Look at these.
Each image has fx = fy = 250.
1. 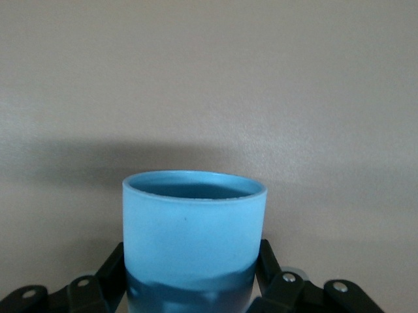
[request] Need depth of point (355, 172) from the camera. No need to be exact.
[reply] about 180 mm
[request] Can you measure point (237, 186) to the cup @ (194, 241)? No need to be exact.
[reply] about 62 mm
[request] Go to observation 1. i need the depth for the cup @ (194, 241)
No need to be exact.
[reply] about 104 mm
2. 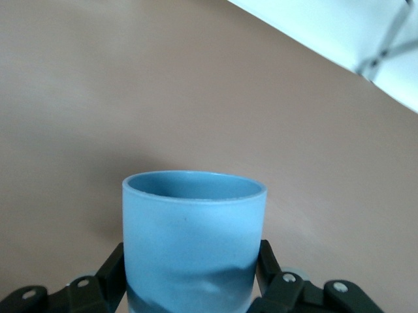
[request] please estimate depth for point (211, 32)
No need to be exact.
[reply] about 352 mm
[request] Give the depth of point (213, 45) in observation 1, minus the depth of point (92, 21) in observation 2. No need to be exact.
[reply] -166 mm
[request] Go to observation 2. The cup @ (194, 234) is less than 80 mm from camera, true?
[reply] no
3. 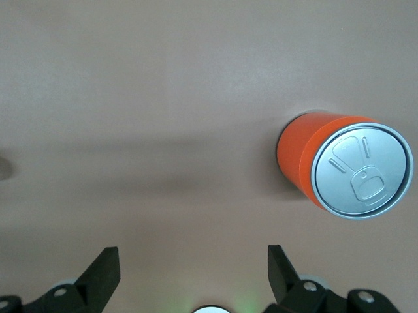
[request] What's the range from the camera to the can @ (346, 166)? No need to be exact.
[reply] about 413 mm
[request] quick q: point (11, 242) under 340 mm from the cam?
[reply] no
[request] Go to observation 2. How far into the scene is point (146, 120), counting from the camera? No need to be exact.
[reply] about 333 mm
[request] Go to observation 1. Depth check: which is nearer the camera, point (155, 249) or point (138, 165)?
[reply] point (155, 249)
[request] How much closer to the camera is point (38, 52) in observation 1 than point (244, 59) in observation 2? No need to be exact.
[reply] 177 mm
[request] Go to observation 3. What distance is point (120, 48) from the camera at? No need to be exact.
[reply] about 570 mm
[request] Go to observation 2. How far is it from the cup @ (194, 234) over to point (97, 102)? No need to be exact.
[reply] about 285 mm
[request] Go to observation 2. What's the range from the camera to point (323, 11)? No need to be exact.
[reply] about 336 mm
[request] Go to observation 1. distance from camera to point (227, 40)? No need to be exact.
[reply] about 179 mm
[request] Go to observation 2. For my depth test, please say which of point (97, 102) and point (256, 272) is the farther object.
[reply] point (97, 102)
